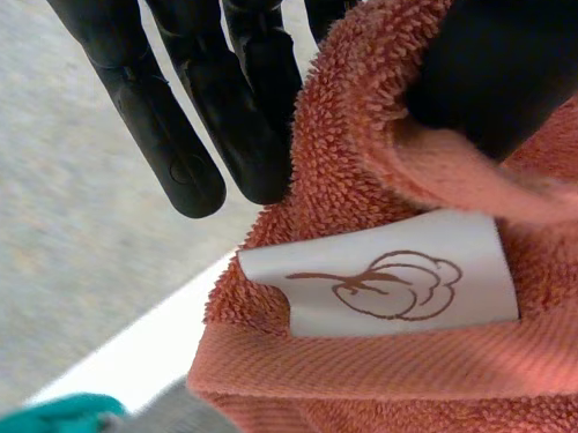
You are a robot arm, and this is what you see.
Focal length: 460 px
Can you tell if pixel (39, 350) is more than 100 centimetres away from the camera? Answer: No.
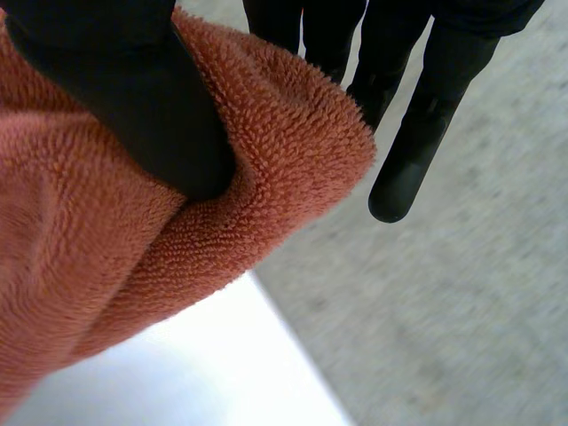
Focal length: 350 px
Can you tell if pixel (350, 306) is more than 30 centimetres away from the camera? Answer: Yes.
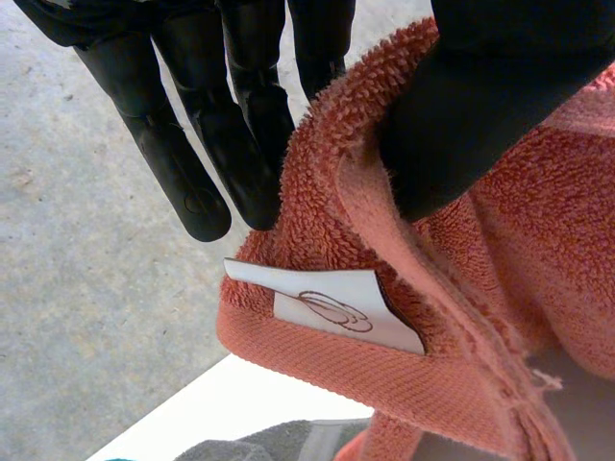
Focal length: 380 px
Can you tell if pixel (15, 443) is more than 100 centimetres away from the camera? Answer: No.
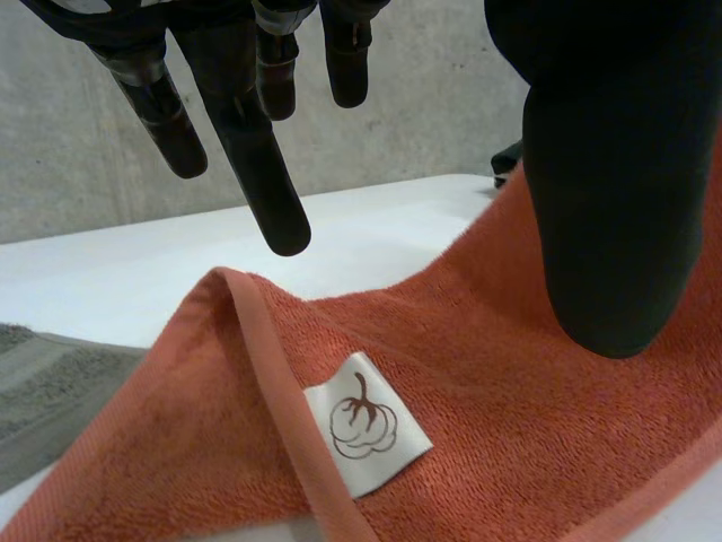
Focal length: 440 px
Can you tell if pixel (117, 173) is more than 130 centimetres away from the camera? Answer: No.
